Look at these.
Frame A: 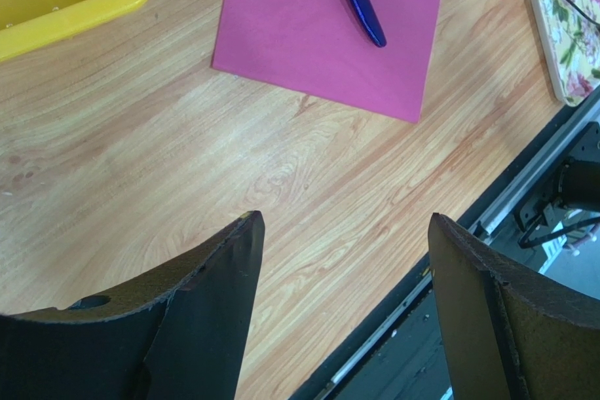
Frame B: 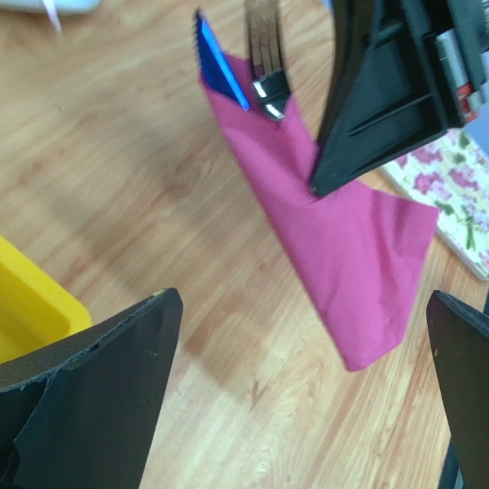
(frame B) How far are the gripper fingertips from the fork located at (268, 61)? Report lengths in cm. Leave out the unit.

14.3

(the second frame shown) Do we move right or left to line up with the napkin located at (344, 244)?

right

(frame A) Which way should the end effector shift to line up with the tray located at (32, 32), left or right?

left

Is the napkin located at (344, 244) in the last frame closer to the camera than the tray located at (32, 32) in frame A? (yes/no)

no

